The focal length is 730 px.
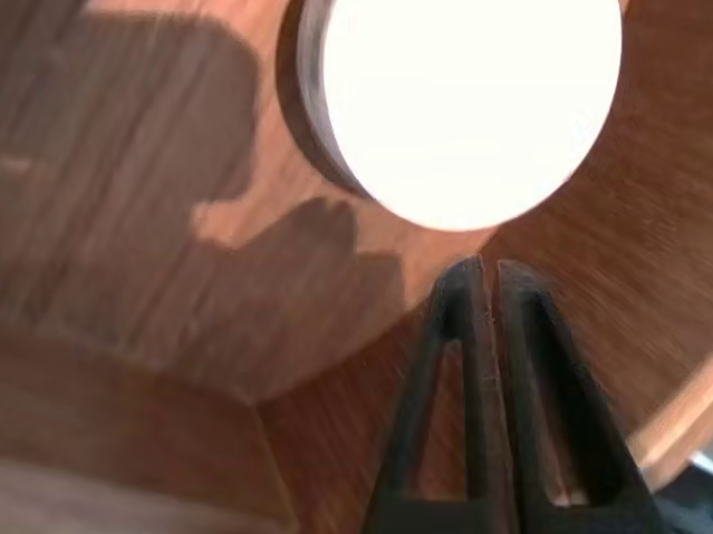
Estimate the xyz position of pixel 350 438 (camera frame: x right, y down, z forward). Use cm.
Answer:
(-0.2, 5.2, 22.0)

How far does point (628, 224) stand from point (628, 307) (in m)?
0.028

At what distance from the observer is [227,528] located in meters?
0.189

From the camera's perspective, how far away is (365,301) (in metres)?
0.248

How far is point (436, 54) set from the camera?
167mm

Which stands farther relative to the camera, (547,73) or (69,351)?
(69,351)

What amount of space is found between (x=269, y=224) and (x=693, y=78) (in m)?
0.135

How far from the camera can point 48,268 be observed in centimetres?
21.9

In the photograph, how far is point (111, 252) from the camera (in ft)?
0.728

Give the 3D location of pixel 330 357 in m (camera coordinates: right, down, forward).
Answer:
(-0.009, 0.032, 0.252)

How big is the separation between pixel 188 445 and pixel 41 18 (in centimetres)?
11.9

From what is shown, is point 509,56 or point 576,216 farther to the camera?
point 576,216

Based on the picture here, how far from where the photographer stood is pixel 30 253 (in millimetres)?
216

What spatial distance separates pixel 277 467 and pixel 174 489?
0.134 ft

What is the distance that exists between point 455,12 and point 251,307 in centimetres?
11.7

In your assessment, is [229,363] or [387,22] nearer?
[387,22]

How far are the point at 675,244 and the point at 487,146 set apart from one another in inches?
2.44

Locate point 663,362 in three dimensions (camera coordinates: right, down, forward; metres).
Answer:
(0.078, 0.025, 0.178)

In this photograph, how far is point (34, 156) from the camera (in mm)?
207

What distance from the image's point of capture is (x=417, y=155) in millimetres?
175

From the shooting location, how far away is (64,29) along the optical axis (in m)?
0.197
